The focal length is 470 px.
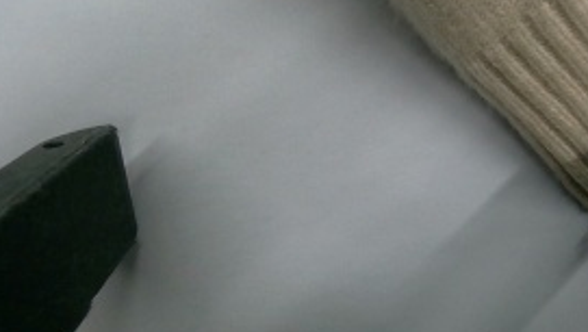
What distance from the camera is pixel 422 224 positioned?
97 millimetres

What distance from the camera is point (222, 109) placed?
0.322 feet

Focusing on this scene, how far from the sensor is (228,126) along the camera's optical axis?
9.8 centimetres

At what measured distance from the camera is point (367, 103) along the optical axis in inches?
3.83

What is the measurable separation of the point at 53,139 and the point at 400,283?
0.227 ft

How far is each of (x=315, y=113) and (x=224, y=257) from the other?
0.113 ft

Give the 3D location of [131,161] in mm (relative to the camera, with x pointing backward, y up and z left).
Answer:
(-98, 1, 32)

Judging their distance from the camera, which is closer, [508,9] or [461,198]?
[508,9]

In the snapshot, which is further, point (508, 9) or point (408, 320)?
point (408, 320)

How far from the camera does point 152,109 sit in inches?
3.87

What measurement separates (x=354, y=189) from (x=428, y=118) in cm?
2.2

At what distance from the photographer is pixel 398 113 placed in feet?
0.319

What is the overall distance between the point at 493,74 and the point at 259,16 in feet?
0.157

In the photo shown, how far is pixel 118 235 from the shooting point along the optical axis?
0.082 metres

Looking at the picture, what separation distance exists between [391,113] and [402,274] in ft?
0.110

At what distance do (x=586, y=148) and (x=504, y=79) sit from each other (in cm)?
1.9

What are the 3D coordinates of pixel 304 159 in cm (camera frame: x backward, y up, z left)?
(-9.8, 0.1, -0.2)

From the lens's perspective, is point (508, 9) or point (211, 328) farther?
point (211, 328)

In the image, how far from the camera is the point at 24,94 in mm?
99

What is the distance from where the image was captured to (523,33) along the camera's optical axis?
7.7 cm

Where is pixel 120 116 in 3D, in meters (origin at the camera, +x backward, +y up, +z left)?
(-0.099, 0.010, 0.034)
